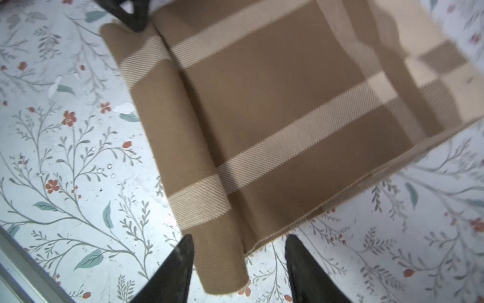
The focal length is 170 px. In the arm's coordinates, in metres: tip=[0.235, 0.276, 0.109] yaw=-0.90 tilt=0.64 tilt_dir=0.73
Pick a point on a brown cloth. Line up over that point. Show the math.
Brown cloth: at (291, 98)
Where the gripper would land: (244, 214)
Gap right in the image ≈ 0.055 m
Gap up in the image ≈ 0.124 m
Image right, in the arm's axes = (cos(yaw), sin(yaw)) = (cos(-0.90), sin(-0.90)) = (0.622, -0.783)
Image up, in the arm's axes = (-sin(yaw), cos(yaw)) = (0.783, 0.622)
Move = gap right × image right + gap up × image up = 0.055 × (0.622, -0.783) + 0.124 × (0.783, 0.622) = (0.131, 0.034) m
Goal = tip + move = (0.235, 0.276) + (0.131, 0.034) = (0.366, 0.310) m
Length of the move = √(0.131² + 0.034²) = 0.135 m
Lined up before the move (within 0.02 m)? 0.135 ≥ 0.02, so no
